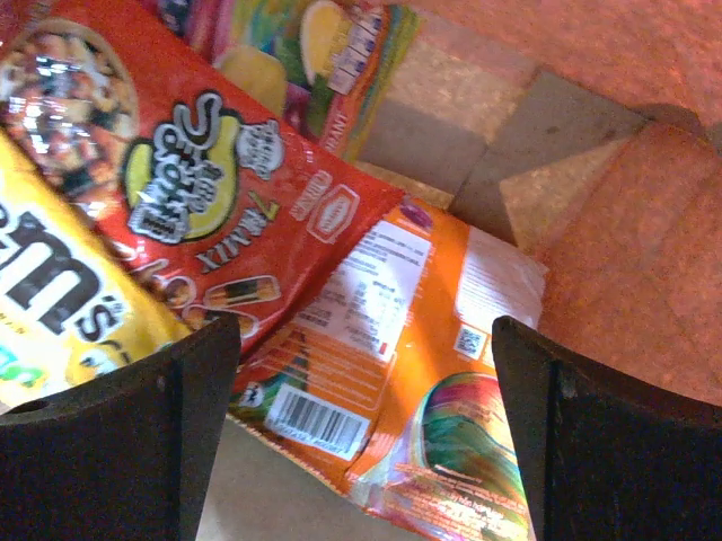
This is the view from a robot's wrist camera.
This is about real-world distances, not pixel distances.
I'd like to know the distance between pixel x=37, y=493 and pixel x=393, y=255. 13.4 cm
Check whether the distance from the camera to pixel x=393, y=255 exceeds 10 cm. yes
For this image, is pixel x=487, y=367 less than 11 cm away from the camera? no
So how far away from us is pixel x=385, y=361 in this picture? 17.0 cm
Where along the depth axis is pixel x=665, y=450, counting from the camera? 6.3 cm
I need to know if pixel x=337, y=438 is closer than 20 cm to the camera. yes
